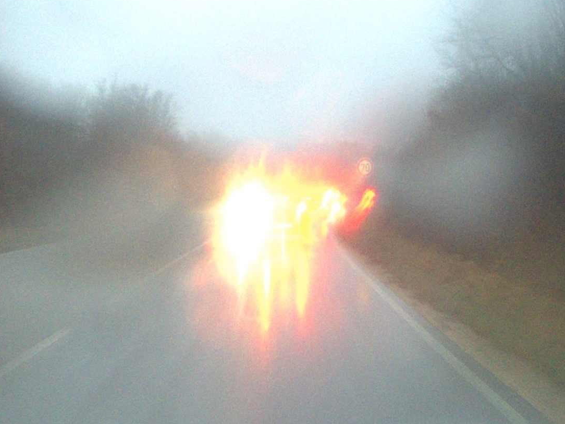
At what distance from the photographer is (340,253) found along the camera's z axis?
34147mm

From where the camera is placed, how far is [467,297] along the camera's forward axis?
1253 cm

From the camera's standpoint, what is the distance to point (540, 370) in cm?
774

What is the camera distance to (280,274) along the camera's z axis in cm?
2611

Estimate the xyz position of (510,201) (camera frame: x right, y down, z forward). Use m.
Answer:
(7.01, -0.31, 25.89)

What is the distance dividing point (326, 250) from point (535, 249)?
556 inches

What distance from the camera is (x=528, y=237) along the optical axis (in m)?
22.2

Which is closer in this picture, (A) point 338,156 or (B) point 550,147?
(B) point 550,147

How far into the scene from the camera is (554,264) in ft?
68.7

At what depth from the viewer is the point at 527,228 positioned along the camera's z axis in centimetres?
2222

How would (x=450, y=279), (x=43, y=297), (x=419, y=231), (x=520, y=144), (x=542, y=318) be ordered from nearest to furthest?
(x=542, y=318)
(x=43, y=297)
(x=450, y=279)
(x=520, y=144)
(x=419, y=231)

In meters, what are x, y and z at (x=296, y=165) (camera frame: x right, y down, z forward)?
(0.59, -1.83, 34.18)

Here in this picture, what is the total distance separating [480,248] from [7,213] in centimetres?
1885

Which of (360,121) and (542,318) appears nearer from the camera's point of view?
(542,318)

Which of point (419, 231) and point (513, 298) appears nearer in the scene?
point (513, 298)

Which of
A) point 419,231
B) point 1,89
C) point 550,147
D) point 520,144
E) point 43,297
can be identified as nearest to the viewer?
point 1,89

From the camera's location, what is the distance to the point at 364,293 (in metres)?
34.3

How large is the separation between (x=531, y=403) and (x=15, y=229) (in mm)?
5481

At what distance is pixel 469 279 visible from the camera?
14953mm

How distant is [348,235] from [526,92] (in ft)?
31.9

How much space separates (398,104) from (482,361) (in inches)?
1041

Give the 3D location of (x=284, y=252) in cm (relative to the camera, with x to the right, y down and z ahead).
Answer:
(7, 121, 2614)

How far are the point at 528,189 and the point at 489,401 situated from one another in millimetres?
16123
